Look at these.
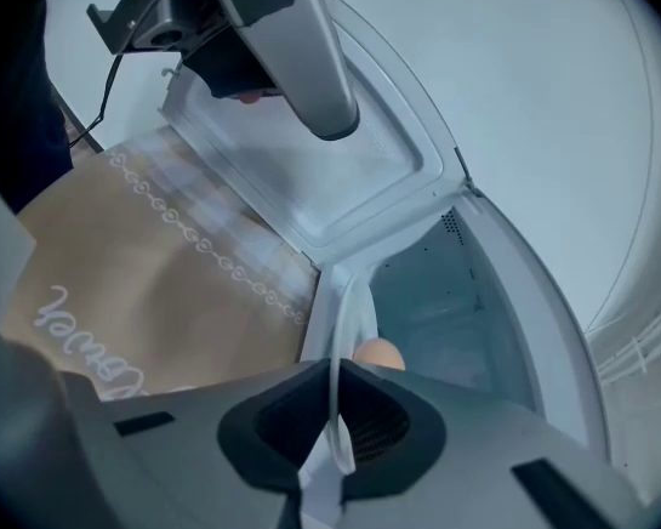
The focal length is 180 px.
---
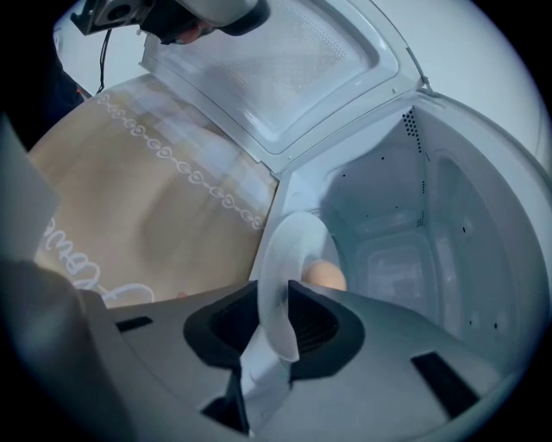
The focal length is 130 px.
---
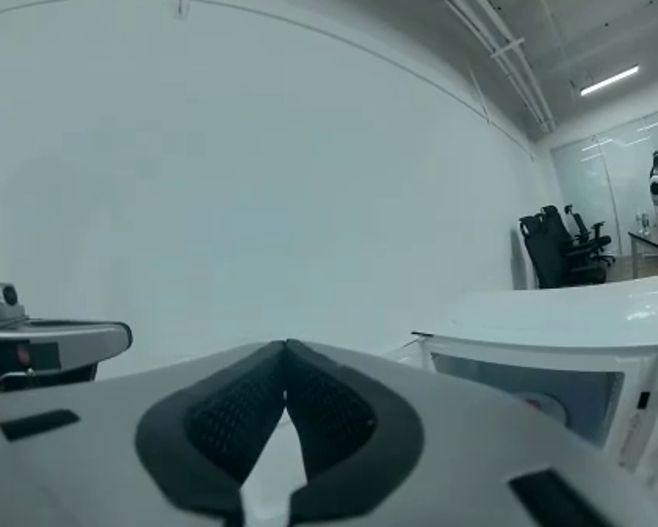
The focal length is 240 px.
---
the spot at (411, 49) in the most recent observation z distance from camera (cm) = 120.8
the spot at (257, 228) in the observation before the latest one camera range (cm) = 17.2
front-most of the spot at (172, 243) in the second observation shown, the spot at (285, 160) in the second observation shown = spot at (172, 243) in the second observation shown
